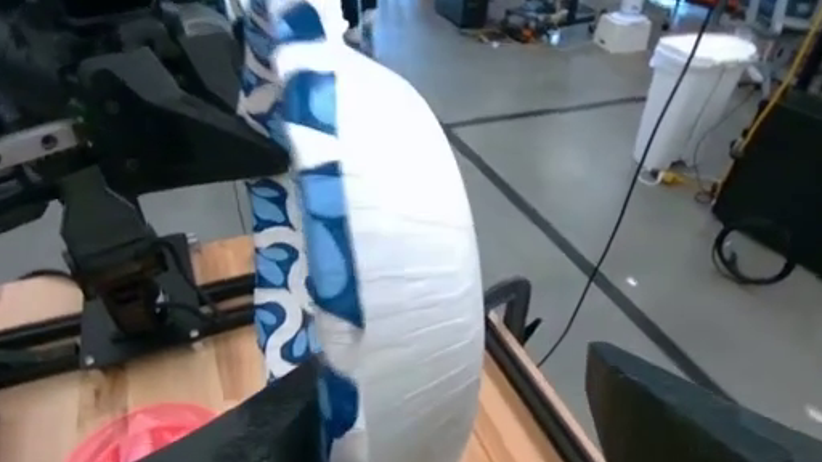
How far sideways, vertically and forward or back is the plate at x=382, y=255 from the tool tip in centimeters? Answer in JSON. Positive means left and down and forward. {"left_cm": 1.7, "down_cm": -3.2, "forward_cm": -2.5}
